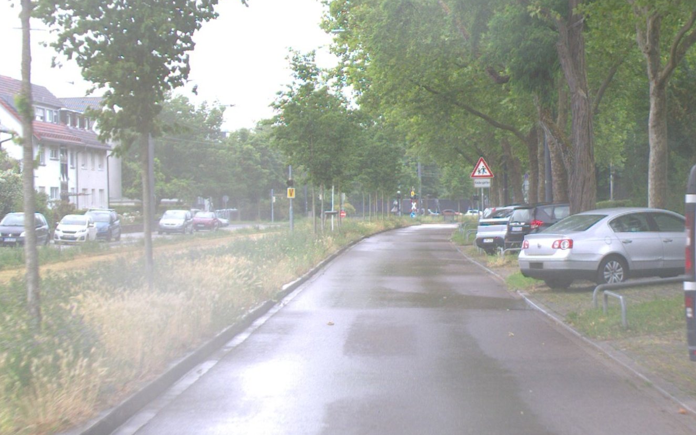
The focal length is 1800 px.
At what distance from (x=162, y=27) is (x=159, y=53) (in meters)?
0.70

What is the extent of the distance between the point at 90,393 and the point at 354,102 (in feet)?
198

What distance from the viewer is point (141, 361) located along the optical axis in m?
14.4

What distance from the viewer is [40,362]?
40.4 ft

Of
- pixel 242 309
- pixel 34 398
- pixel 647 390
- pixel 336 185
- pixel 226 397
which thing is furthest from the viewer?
pixel 336 185

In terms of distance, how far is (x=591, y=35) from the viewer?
49581 mm

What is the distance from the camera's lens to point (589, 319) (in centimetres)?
2445

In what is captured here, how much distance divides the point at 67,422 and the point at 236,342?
8226mm

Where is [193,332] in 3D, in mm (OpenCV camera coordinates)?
(-1527, 1127, 17900)

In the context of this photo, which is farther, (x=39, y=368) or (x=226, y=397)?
(x=226, y=397)

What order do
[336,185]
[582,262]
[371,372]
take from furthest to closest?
[336,185] → [582,262] → [371,372]

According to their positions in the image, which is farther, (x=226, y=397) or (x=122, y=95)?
(x=122, y=95)

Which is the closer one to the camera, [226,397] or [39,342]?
[39,342]

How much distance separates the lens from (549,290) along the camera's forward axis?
1297 inches

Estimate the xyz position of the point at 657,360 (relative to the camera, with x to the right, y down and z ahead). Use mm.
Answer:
(3143, 1438, 18210)

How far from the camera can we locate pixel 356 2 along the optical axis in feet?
199

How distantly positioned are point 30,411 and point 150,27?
10.2 meters

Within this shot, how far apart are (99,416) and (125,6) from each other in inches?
426

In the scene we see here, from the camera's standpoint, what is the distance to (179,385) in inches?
594

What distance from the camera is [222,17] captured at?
2231 centimetres

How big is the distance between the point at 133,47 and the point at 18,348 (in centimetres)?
878

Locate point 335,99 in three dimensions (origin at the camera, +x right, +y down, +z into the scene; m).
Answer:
(-0.45, -4.23, 65.46)

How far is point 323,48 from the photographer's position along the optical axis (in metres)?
65.0
